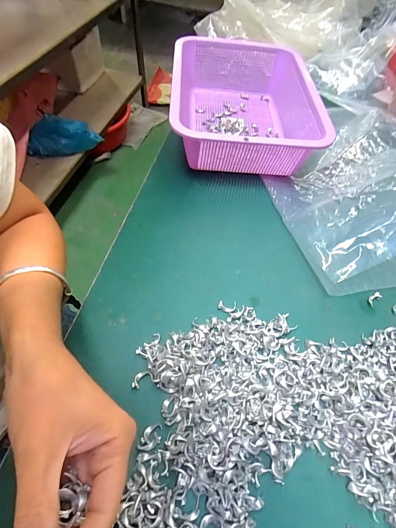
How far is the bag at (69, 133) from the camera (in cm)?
120.3
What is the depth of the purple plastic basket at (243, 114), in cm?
48.6
